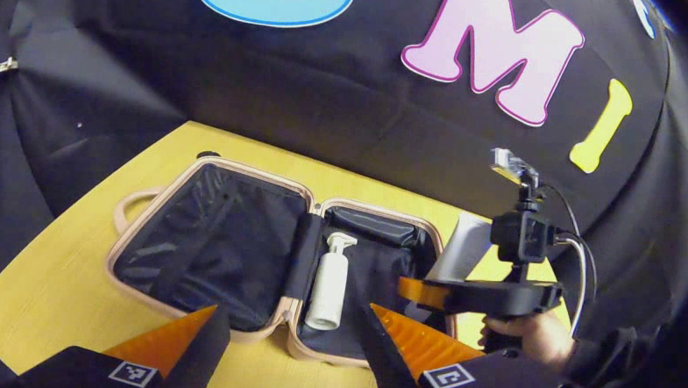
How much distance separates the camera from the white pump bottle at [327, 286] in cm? 35.9
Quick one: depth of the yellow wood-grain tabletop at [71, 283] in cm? 23.0
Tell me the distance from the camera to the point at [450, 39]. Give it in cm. 39.3
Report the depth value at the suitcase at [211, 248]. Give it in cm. 34.8
